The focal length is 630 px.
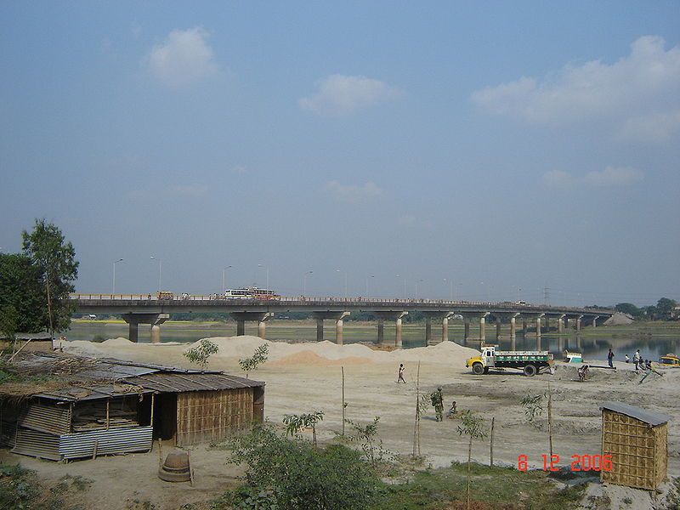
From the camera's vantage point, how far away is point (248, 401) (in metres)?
27.6

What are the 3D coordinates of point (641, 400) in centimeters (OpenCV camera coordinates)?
(2016, 975, 4206)

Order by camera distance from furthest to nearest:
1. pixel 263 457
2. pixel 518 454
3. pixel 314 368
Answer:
pixel 314 368
pixel 518 454
pixel 263 457

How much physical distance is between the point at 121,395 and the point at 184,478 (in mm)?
5346

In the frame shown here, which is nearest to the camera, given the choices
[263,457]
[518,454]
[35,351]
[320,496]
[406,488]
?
[320,496]

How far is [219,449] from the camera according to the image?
25062mm

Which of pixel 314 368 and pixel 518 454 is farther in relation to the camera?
pixel 314 368

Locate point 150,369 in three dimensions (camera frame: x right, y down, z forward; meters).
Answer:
(-8.74, 5.26, 28.92)

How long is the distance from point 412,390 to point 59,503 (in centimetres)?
3283

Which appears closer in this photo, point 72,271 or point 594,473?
point 594,473

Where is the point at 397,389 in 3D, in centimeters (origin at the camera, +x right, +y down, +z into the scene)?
(438, 1029, 4803)

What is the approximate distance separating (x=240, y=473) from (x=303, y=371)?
43.4 meters

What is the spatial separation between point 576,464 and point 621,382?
32211 millimetres

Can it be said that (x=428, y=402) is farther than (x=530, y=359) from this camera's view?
No

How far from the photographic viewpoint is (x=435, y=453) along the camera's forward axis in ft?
85.3

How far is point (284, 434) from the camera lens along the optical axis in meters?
23.3

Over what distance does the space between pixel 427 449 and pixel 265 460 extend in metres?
12.1

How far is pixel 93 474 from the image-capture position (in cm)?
2083

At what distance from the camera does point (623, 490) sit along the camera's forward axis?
18422mm

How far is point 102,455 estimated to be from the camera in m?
23.3

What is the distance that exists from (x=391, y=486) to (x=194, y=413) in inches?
372

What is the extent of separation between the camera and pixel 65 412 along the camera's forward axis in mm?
22797

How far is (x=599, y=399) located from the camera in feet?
141
